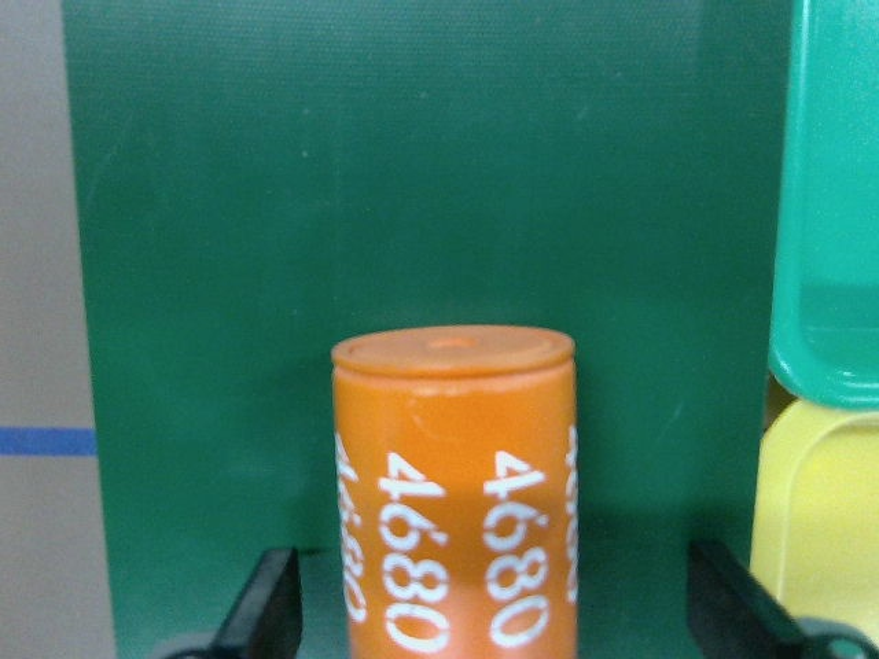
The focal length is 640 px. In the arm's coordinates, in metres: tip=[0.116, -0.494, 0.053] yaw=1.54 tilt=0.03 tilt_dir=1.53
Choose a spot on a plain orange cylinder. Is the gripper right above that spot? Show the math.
Plain orange cylinder: at (456, 431)
Where the gripper would land: (489, 559)
Error right in the image ≈ -0.009 m
Error up in the image ≈ 0.045 m
Image right, in the arm's axes = (cos(yaw), sin(yaw)) = (cos(1.54), sin(1.54)) = (0.031, 1.000)
Image up, in the arm's axes = (-sin(yaw), cos(yaw)) = (-1.000, 0.031)
Move = error right × image right + error up × image up = -0.009 × (0.031, 1.000) + 0.045 × (-1.000, 0.031) = (-0.045, -0.008) m
New position = tip + move = (0.116, -0.494) + (-0.045, -0.008) = (0.071, -0.502) m
Length of the move = √((-0.045)² + (-0.008)²) = 0.046 m
Lined up (within 0.02 m)? 0.046 ≥ 0.02, so no
